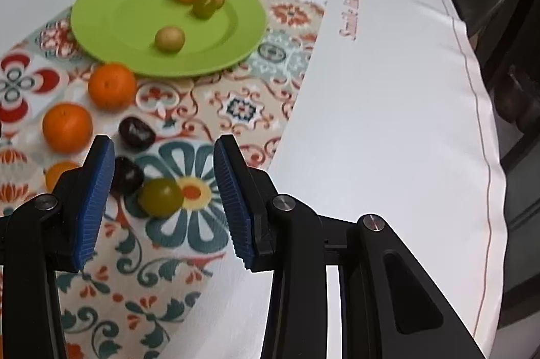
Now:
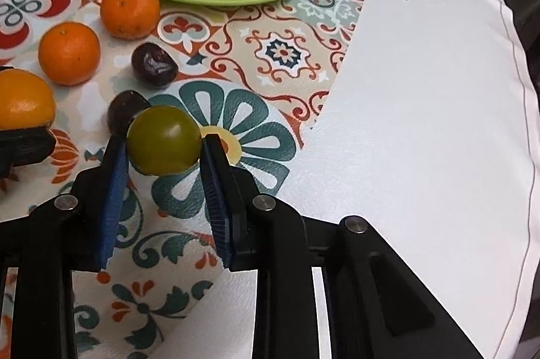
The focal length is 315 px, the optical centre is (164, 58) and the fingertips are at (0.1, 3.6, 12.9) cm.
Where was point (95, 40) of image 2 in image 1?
[87, 116]
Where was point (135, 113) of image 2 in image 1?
[127, 174]
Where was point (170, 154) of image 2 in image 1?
[160, 197]
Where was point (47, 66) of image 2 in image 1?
[51, 141]
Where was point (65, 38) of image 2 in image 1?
[65, 118]
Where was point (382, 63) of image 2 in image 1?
[330, 105]
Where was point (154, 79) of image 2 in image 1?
[138, 144]
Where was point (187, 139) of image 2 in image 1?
[171, 187]
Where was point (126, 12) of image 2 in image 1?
[110, 91]
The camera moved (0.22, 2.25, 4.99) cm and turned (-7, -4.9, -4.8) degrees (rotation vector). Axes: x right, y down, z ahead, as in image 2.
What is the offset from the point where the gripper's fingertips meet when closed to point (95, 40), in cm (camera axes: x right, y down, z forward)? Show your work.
In image 1: (87, 116)
Lens distortion: too large to triangulate
Estimated depth ≈ 18.5 cm
Right of the camera = (x - centre x) · depth / focal length = (95 - 164) · 18.5 / 315 = -4.1 cm
Down from the camera = (y - centre y) · depth / focal length = (40 - 58) · 18.5 / 315 = -1.1 cm
From the fingertips = (right, down, depth) - fingertips = (-4.1, -1.1, 18.5) - (0.1, 3.6, 12.9) = (-4.2, -4.7, 5.6) cm
Would the fingertips close on that exact spot? no
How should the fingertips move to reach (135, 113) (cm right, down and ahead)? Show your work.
In image 1: (127, 174)
Lens distortion: too large to triangulate
Estimated depth ≈ 15.7 cm
Right of the camera = (x - centre x) · depth / focal length = (135 - 164) · 15.7 / 315 = -1.4 cm
Down from the camera = (y - centre y) · depth / focal length = (113 - 58) · 15.7 / 315 = 2.7 cm
From the fingertips = (right, down, depth) - fingertips = (-1.4, 2.7, 15.7) - (0.1, 3.6, 12.9) = (-1.5, -0.9, 2.8) cm
Would the fingertips close on that exact spot? no
